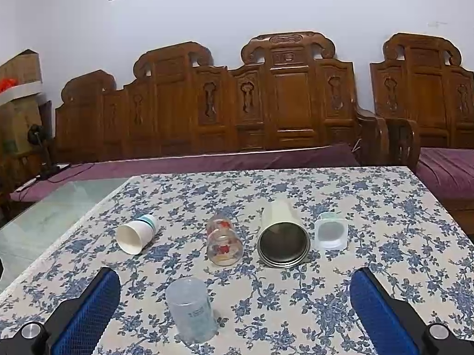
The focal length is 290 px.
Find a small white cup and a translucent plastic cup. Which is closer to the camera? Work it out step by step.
Small white cup: at (132, 236), depth ≈ 56.3 cm
Translucent plastic cup: at (186, 296), depth ≈ 33.7 cm
Compare the depths: 33.7 < 56.3
Closer: translucent plastic cup
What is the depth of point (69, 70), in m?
1.773
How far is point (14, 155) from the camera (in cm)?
156.2
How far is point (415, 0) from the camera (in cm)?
112.7
